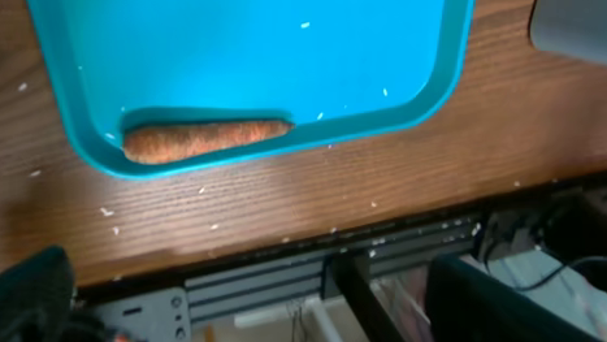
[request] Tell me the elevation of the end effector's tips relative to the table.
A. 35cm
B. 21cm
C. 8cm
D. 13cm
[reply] B
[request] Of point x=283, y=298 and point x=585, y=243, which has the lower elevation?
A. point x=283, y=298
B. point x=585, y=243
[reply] A
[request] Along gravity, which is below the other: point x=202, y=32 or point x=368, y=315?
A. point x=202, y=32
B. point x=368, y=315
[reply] A
